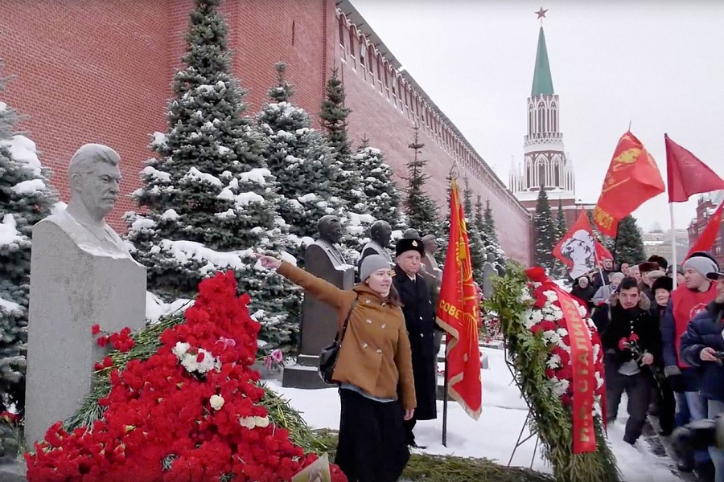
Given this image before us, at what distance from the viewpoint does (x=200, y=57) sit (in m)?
9.59

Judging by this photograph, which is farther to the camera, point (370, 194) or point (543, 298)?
point (370, 194)

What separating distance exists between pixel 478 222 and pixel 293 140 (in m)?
25.0

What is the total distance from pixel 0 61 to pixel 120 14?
8.87 metres

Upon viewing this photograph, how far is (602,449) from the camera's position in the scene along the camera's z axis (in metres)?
4.17

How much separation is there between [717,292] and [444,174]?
3914 cm

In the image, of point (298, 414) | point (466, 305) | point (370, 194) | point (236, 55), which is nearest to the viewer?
point (298, 414)

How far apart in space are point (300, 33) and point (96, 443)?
54.2 ft

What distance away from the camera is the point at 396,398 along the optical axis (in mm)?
3678

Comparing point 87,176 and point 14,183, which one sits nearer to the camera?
point 87,176

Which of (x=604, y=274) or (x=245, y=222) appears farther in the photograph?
(x=604, y=274)

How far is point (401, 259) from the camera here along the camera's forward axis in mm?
4828

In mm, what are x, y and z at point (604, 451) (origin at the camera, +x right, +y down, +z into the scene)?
(1668, 1447, 4168)

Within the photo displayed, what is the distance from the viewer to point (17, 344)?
13.4ft

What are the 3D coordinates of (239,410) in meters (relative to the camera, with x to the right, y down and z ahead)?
(-0.65, 0.90, 3.23)

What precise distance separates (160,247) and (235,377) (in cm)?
561

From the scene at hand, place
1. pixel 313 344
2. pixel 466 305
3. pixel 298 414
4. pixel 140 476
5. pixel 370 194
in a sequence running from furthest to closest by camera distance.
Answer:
pixel 370 194
pixel 313 344
pixel 466 305
pixel 298 414
pixel 140 476

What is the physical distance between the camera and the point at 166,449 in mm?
3145

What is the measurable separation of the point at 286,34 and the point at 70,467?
15520 millimetres

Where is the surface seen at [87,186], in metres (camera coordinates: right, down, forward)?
(-1.66, -0.33, 3.66)

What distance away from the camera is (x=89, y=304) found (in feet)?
11.3

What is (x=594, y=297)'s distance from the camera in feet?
29.5

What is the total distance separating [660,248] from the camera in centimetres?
4828
